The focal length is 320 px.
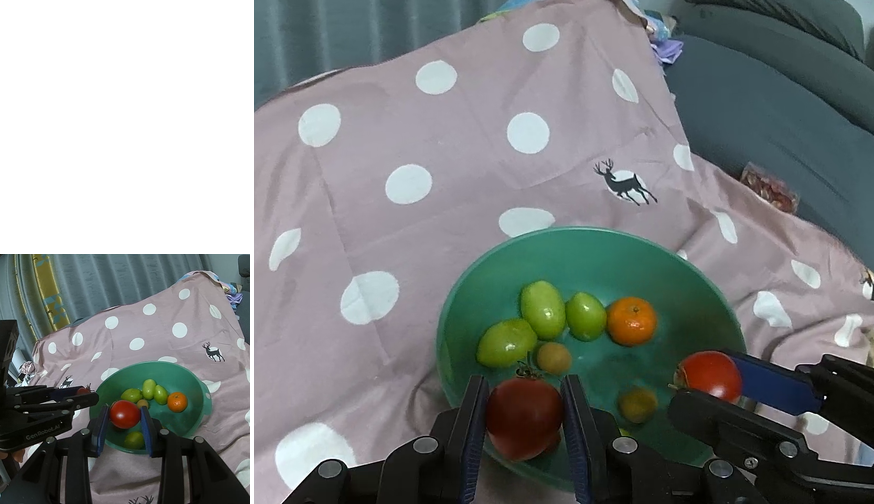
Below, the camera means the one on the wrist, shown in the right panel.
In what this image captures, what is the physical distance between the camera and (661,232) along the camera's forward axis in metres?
0.429

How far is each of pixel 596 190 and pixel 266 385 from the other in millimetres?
489

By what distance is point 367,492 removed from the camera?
0.163 feet

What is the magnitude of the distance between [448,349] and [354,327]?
14.7cm

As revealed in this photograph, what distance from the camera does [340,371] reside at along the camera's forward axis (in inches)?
8.40

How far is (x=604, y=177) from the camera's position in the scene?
0.508 metres

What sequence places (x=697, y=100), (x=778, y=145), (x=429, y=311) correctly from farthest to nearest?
(x=697, y=100)
(x=778, y=145)
(x=429, y=311)

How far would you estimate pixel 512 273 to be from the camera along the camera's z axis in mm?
258

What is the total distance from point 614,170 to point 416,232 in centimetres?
32.2

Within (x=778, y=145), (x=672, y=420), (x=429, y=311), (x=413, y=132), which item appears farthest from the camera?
(x=778, y=145)

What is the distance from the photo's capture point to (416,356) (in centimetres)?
23.8

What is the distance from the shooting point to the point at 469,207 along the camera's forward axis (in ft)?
1.331

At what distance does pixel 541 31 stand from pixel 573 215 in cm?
36.1

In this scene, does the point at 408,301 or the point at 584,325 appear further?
the point at 408,301

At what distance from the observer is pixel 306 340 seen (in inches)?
8.98

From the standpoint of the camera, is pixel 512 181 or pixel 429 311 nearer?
pixel 429 311

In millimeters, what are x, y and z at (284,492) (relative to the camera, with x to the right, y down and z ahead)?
(-200, 167, 115)

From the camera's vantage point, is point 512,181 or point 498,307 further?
point 512,181

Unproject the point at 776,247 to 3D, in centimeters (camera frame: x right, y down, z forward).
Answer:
(38.0, -2.2, 48.8)

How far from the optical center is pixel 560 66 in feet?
1.596

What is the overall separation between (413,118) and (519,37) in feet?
0.797

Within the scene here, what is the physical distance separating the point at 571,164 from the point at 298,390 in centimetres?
47.2

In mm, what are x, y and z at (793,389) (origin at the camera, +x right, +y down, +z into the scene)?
(101, 53, 103)
